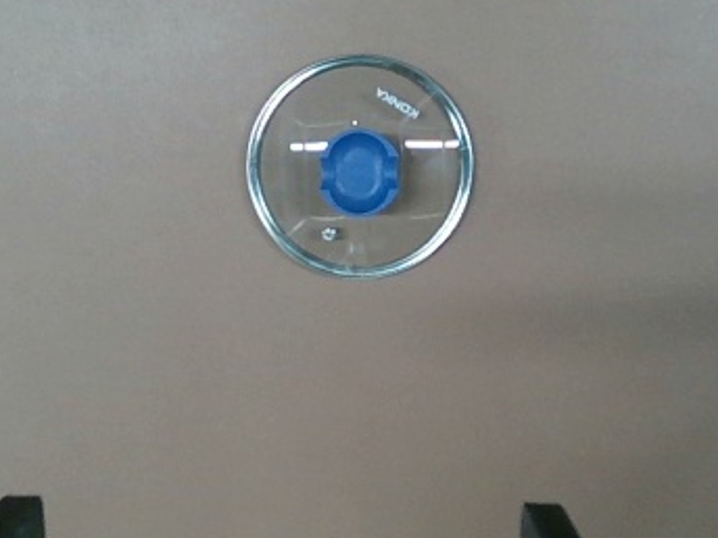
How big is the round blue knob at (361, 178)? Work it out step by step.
Real size: about 6.0 cm
Opposite edges: (361, 130), (361, 215)
Size in pixels = 215 - 130 = 85 px
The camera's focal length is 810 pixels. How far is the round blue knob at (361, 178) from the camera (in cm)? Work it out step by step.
Depth = focal length * real size / size in pixels = 810 * 6.0 / 85 = 57.2 cm
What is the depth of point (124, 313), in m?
0.652
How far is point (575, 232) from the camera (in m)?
0.628
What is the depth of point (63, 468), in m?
0.678
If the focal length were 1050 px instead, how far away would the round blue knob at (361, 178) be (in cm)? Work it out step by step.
Depth = focal length * real size / size in pixels = 1050 * 6.0 / 85 = 74.1 cm
